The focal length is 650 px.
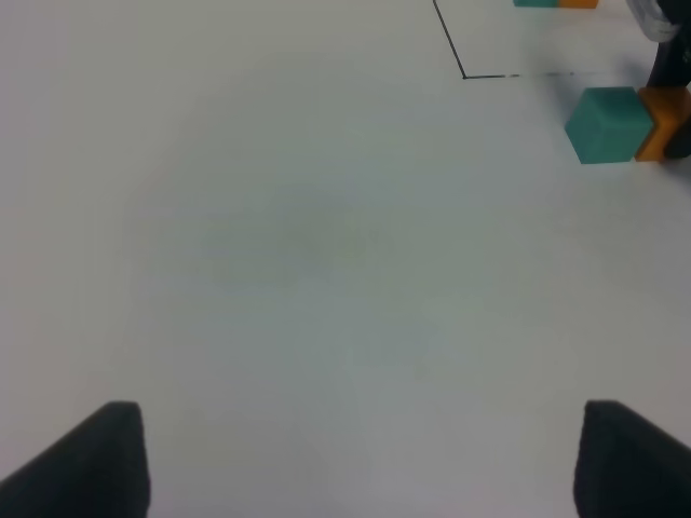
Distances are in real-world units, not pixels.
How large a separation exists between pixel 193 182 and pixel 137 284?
0.284 feet

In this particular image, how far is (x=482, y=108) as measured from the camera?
52.1cm

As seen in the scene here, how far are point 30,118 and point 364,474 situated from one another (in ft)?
1.098

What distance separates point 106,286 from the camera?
390 millimetres

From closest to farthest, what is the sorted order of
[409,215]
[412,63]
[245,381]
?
[245,381] < [409,215] < [412,63]

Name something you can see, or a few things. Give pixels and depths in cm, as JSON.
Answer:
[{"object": "table", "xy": [271, 239], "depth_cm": 42.4}]

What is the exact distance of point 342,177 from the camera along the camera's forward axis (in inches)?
18.19

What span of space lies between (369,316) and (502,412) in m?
0.094

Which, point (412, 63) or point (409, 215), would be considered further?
point (412, 63)

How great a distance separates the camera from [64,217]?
415mm

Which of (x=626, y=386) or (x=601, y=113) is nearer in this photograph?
(x=626, y=386)

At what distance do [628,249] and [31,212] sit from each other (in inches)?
15.47

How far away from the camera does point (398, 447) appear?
352 mm

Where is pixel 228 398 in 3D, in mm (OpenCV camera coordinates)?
(-67, 74, 357)

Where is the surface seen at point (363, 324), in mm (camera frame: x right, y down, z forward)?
(7, 37, 394)

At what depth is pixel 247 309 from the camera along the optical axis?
39.1 centimetres

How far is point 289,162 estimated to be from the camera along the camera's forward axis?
1.525 ft

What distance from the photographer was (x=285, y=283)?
40.5 centimetres
